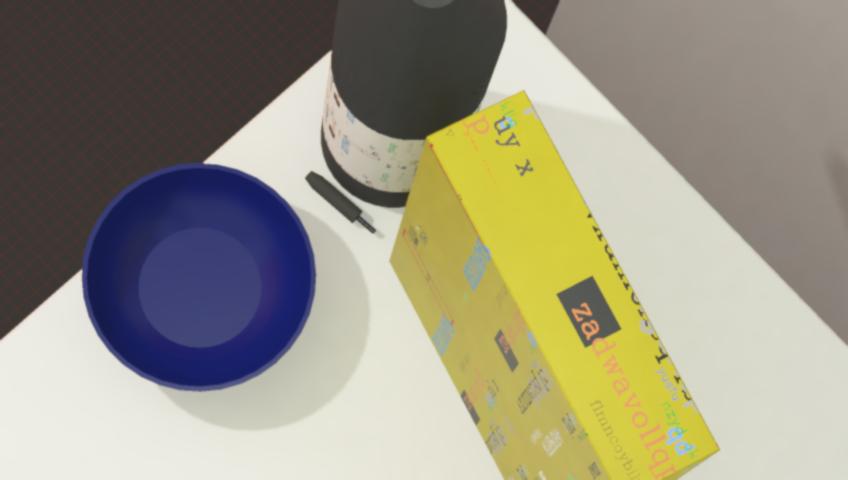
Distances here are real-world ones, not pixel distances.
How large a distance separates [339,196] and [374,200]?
21 millimetres

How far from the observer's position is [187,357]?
140.2cm

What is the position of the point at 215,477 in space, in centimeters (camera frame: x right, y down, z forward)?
(-12.2, 13.9, 139.6)

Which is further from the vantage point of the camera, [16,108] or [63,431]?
[16,108]

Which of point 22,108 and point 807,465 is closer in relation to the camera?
point 807,465

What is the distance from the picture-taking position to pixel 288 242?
1408mm

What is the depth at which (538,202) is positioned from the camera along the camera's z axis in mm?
1153

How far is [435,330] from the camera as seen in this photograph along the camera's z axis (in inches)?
54.77

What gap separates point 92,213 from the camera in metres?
2.127

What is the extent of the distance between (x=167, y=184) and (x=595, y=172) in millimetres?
261

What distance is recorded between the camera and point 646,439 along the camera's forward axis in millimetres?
1131

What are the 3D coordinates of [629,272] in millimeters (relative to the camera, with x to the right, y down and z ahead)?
(124, 20, 1443)

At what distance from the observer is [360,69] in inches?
47.78

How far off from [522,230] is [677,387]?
0.346ft

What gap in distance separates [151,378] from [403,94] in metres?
0.264

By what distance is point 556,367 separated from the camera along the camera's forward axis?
1.135m

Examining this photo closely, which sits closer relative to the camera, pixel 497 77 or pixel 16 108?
pixel 497 77

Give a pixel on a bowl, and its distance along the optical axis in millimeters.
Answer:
[198,277], 1418 millimeters
